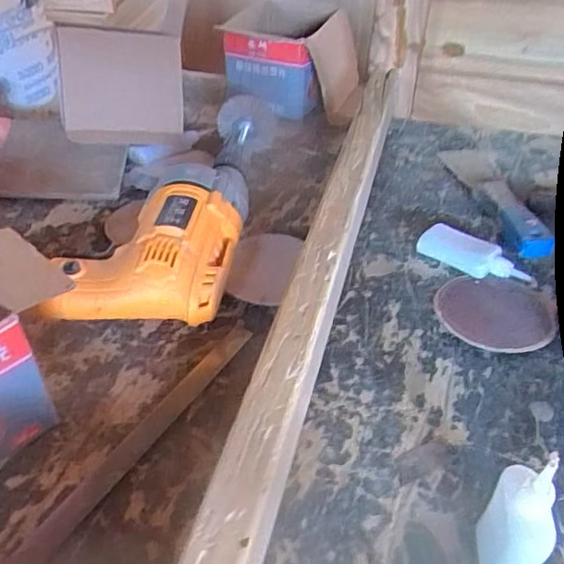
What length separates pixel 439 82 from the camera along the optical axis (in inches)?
25.68

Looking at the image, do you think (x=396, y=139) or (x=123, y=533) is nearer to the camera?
(x=123, y=533)

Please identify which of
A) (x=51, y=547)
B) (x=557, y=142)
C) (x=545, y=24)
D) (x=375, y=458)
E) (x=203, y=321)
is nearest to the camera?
(x=51, y=547)

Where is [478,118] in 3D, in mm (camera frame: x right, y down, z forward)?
(239, -199, 673)

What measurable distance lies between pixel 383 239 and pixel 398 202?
0.069 meters

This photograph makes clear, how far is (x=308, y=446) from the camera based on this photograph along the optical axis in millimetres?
371

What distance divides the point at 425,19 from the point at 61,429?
0.560 meters

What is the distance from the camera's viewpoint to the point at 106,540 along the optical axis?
32.1 cm

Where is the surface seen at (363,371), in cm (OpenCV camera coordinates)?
(6.2, 6.7, 41.7)

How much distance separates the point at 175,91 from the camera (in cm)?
66.9

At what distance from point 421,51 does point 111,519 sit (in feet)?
1.897

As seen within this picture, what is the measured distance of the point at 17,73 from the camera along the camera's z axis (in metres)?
0.710

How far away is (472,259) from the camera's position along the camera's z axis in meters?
0.494

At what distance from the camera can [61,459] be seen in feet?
1.192

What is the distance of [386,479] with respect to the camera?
13.77 inches

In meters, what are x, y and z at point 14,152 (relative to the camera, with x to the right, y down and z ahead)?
(-0.299, -0.145, 0.619)

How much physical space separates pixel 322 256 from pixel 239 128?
0.894ft

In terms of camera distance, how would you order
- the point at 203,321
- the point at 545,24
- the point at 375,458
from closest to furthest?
the point at 375,458
the point at 203,321
the point at 545,24

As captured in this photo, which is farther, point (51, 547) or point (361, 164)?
point (361, 164)

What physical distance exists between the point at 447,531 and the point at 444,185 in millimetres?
388

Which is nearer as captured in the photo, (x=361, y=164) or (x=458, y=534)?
(x=458, y=534)

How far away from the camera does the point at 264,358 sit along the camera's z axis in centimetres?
33.9

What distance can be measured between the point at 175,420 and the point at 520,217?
14.33 inches
